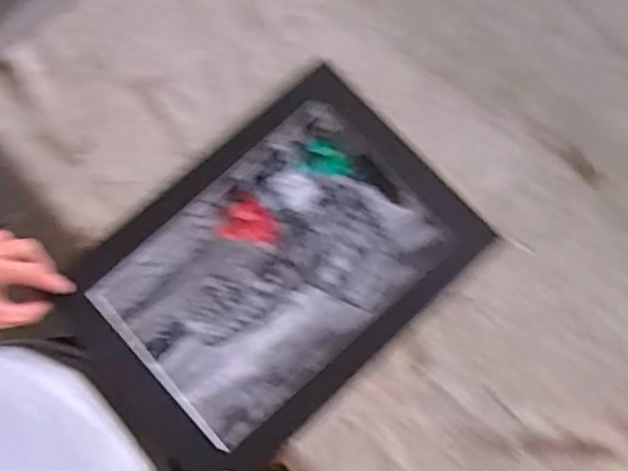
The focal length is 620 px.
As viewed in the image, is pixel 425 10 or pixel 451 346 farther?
pixel 425 10

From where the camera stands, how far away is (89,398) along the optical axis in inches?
22.91

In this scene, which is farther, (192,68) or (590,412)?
(192,68)

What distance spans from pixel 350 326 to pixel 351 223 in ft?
0.334

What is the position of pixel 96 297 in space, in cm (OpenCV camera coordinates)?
(-20.9, 5.9, 60.3)

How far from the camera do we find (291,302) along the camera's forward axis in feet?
1.990

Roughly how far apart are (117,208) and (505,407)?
42.6cm

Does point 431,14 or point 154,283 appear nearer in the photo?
point 154,283

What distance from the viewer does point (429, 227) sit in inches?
24.36

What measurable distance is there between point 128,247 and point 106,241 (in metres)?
0.025

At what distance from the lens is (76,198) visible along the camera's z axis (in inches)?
24.84

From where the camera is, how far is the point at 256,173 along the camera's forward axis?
2.069ft

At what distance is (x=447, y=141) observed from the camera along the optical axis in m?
0.642

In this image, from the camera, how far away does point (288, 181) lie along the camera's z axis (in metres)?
0.626

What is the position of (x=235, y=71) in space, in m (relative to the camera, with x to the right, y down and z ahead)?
(-0.082, -0.173, 0.654)

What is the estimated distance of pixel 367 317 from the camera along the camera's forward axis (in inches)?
23.69

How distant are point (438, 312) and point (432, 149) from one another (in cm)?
16.8

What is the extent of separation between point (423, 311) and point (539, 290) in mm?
116

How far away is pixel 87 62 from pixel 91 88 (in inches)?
1.11

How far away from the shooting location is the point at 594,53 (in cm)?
65.3

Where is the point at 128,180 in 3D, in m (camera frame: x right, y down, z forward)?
(-0.188, -0.056, 0.634)
